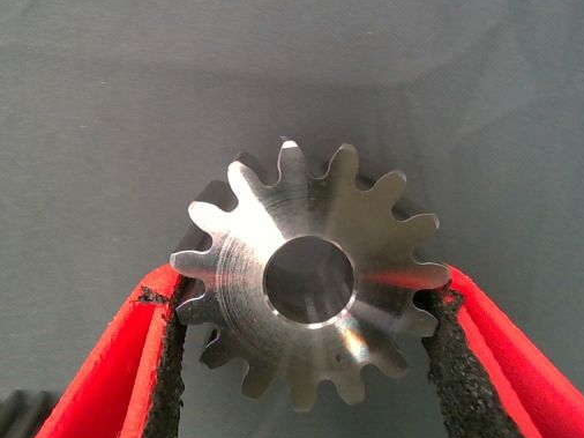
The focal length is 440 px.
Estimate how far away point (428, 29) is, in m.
0.149
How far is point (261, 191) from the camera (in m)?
0.077
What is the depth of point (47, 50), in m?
0.136
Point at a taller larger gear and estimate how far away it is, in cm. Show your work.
Location: (326, 208)
Endpoints: (291, 141), (325, 379)
Size in pixels = sqrt((325 - 291)^2 + (379 - 141)^2) = 240 px
True size: about 4.2 cm
Distance = focal length * true size / size in pixels = 440 * 4.2 / 240 = 7.7 cm
